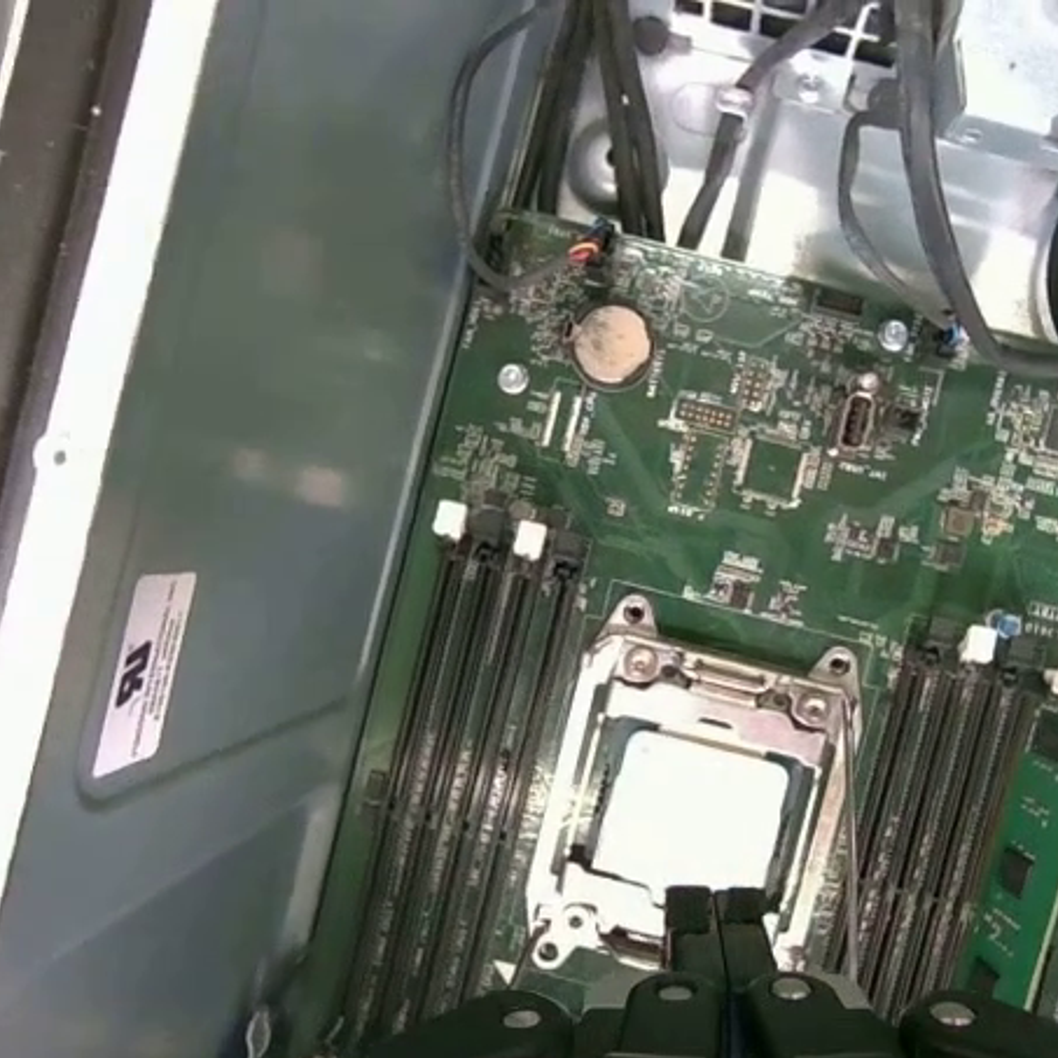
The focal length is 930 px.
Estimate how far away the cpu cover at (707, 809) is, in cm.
24.5
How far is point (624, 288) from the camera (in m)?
0.24
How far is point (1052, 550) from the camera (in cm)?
24.5
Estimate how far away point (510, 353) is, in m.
0.25
